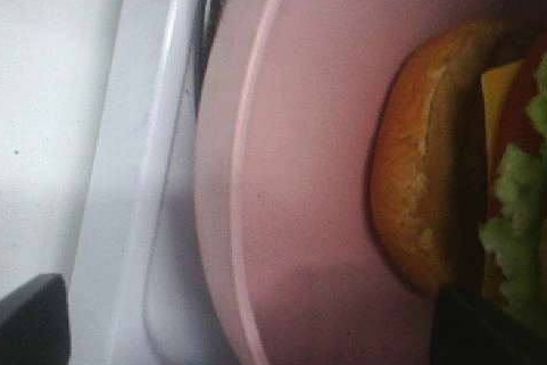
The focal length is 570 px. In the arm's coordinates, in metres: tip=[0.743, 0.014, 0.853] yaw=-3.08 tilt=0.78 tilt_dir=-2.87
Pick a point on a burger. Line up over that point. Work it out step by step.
Burger: pixel (495, 171)
Spot straight below the gripper: (227, 305)
Offset right in the picture ≈ 0.095 m
Offset up in the picture ≈ 0.020 m
Picture right, in the arm's axes = (cos(yaw), sin(yaw)) = (cos(-3.08), sin(-3.08)) = (-0.998, -0.062)
Picture up, in the arm's axes = (-sin(yaw), cos(yaw)) = (0.062, -0.998)
Move = offset right * picture right + offset up * picture up = 0.095 * (-0.998, -0.062) + 0.020 * (0.062, -0.998) = (-0.094, -0.026) m
Goal = tip + move = (0.743, 0.014) + (-0.094, -0.026) = (0.649, -0.012) m
Length of the move = sqrt((-0.094)^2 + (-0.026)^2) = 0.098 m
Lined up already (within 0.02 m)? 0.098 >= 0.02, so no
